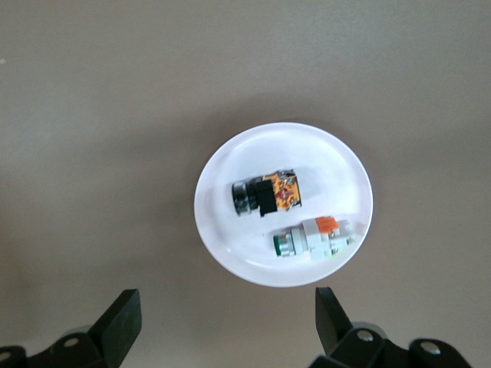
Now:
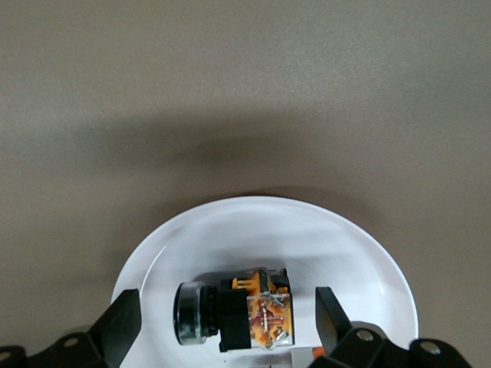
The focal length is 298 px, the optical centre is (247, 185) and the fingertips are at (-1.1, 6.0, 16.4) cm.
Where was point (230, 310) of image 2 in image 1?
[263, 189]
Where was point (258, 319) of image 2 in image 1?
[279, 193]
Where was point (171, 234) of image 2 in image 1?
[222, 157]
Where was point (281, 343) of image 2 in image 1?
[294, 206]
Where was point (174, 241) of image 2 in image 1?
[224, 162]
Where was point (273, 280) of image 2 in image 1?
[285, 173]
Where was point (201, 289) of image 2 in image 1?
[245, 184]
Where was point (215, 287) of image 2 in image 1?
[253, 182]
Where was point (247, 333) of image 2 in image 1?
[274, 202]
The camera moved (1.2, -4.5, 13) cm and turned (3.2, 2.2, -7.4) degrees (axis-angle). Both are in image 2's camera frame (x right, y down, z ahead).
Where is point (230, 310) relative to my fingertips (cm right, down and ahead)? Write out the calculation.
Same point in image 1: (263, 189)
Lens distortion: small
Corrected for the turn = (263, 189) rotated by (-3.2, -2.2, 7.4) degrees = (250, 207)
Parallax in y = 207 - 310 = -103 px
Pixels from centre = 207 - 185 = 22 px
Depth = (focal length * move down - pixels from centre * move ahead) / parallax = (298 * (-4.5) - 22 * 13) / (-103) = (-1341 - 286) / (-103) = -1627 / (-103) = 15.8 cm
Right of the camera = (x - centre x) * depth / focal length = (230 - 247) * 15.8 / 298 = -0.9 cm
Down from the camera = (y - centre y) * depth / focal length = (310 - 185) * 15.8 / 298 = 6.6 cm
From the fingertips = (right, down, depth) - fingertips = (-0.9, 6.6, 15.8) - (-1.1, 6.0, 16.4) = (0.2, 0.6, -0.6) cm
Between the fingers? yes
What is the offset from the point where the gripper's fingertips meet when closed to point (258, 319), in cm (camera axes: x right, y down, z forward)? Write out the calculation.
Same point in image 1: (279, 193)
Lens distortion: small
Corrected for the turn = (279, 193) rotated by (-3.2, -2.2, 7.4) degrees = (265, 213)
Parallax in y = 213 - 319 = -106 px
Pixels from centre = 213 - 185 = 28 px
Depth = (focal length * move down - pixels from centre * move ahead) / parallax = (298 * (-4.5) - 28 * 13) / (-106) = (-1341 - 364) / (-106) = -1705 / (-106) = 16.1 cm
Right of the camera = (x - centre x) * depth / focal length = (258 - 247) * 16.1 / 298 = 0.6 cm
Down from the camera = (y - centre y) * depth / focal length = (319 - 185) * 16.1 / 298 = 7.2 cm
From the fingertips = (right, down, depth) - fingertips = (0.6, 7.2, 16.1) - (-1.1, 6.0, 16.4) = (1.7, 1.2, -0.3) cm
Between the fingers? maybe
